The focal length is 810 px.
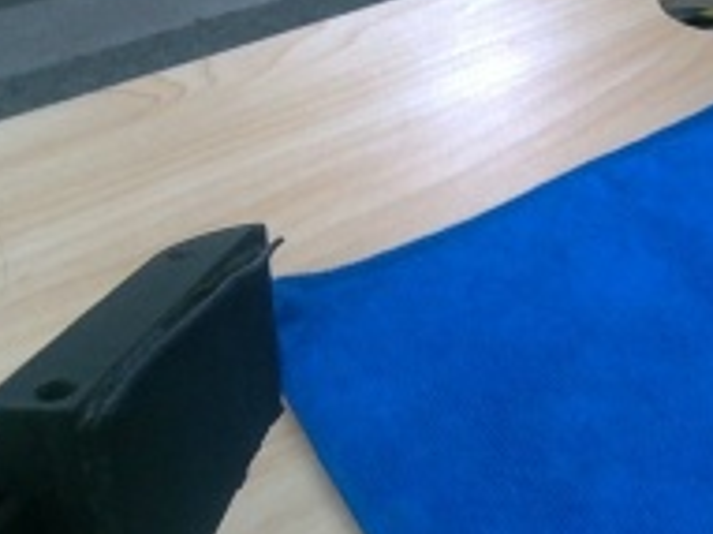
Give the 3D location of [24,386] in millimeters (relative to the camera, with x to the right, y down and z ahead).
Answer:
(-25, 9, 71)

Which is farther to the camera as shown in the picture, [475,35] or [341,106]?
[475,35]

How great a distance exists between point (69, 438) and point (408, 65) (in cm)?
32.2

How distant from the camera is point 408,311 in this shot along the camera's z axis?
275 millimetres

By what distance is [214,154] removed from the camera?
1.105ft

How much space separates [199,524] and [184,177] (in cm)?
25.6

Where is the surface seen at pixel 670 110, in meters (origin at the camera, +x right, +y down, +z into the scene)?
(0.138, -0.069, 0.337)

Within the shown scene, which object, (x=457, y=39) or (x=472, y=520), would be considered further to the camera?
(x=457, y=39)

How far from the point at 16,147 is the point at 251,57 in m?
0.101

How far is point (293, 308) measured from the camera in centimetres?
27.3

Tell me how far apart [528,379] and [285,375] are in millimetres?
75

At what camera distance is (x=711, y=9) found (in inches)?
15.24

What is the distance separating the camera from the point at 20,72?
136.0cm

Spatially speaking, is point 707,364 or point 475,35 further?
point 475,35

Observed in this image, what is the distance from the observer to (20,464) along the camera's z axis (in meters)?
0.070

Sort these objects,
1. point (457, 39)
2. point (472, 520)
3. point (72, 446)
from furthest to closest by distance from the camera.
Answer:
point (457, 39), point (472, 520), point (72, 446)

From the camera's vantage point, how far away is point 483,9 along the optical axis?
39.4 centimetres

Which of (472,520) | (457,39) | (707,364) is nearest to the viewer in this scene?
(472,520)

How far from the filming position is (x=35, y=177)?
1.099ft

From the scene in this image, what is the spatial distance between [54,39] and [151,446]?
1468mm

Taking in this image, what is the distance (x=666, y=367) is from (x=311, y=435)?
11.2 centimetres

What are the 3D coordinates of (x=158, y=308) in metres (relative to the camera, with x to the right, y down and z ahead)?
(-0.018, 0.004, 0.082)

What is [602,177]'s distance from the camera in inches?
12.13
